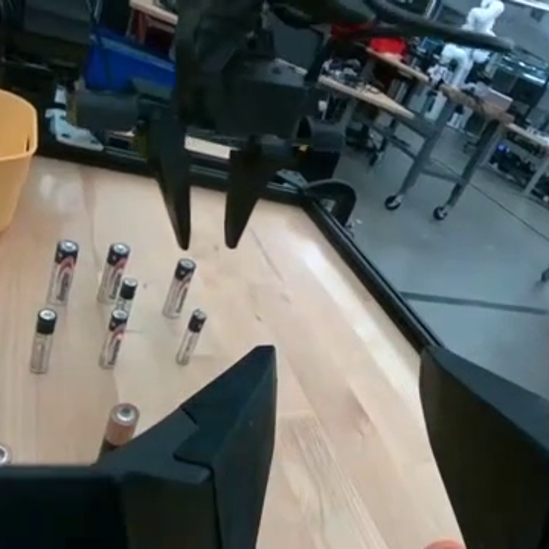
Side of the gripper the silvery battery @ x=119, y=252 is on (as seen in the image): left
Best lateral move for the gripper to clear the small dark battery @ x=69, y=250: right.
